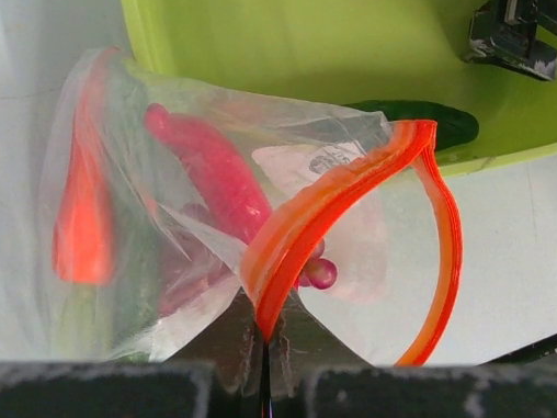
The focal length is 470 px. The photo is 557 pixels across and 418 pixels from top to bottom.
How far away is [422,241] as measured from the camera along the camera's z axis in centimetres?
40.9

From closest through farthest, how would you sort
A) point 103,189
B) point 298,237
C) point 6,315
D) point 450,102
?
1. point 298,237
2. point 103,189
3. point 6,315
4. point 450,102

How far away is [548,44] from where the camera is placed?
1.132 ft

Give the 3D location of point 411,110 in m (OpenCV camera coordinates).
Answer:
(0.100, -0.074, 0.358)

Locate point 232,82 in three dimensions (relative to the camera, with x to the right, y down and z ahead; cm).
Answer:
(-3.4, -9.4, 35.5)

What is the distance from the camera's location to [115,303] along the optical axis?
0.292 meters

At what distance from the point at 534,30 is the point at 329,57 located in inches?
5.69

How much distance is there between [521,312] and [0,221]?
1.460 feet

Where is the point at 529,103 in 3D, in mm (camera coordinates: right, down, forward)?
(217, -91, 410)

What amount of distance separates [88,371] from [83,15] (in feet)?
1.131

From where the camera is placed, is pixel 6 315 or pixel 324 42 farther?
pixel 324 42

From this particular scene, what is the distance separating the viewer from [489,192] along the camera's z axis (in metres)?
0.428

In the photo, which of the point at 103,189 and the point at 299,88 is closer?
the point at 103,189

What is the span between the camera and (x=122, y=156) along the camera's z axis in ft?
0.912

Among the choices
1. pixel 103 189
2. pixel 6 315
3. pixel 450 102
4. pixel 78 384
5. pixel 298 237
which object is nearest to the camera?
pixel 78 384

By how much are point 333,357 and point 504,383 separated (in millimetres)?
51

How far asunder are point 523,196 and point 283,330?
0.415 meters

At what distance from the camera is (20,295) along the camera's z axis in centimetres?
31.5

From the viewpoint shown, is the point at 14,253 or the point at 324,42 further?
the point at 324,42

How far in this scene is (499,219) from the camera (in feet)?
1.419

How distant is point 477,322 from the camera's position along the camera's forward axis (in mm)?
430

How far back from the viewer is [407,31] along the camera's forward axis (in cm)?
39.6

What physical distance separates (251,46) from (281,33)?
0.026 metres
